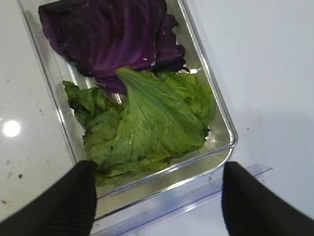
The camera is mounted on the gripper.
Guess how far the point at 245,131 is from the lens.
297 mm.
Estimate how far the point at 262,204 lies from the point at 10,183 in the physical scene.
249 mm.
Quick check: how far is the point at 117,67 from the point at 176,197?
139 mm.
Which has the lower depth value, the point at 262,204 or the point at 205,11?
The point at 262,204.
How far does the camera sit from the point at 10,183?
267 mm.
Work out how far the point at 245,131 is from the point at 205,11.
134 mm.
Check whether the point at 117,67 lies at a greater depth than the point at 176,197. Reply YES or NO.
NO.
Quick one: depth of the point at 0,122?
268 mm.
